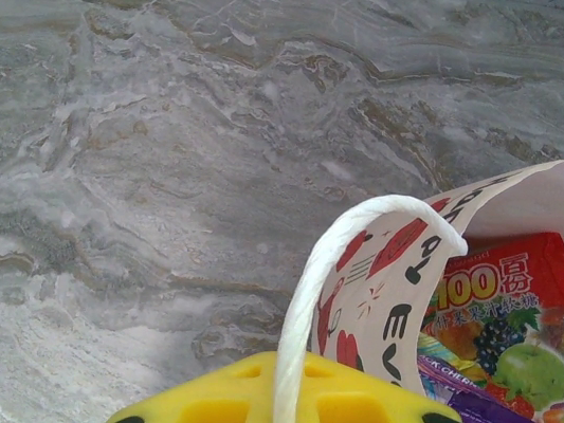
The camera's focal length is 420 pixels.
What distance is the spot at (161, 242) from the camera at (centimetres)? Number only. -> 38
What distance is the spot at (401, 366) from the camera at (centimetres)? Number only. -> 13
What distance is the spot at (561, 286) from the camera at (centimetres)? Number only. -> 25
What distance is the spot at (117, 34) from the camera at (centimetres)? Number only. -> 43
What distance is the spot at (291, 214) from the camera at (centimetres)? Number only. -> 41
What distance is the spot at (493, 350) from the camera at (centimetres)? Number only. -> 26
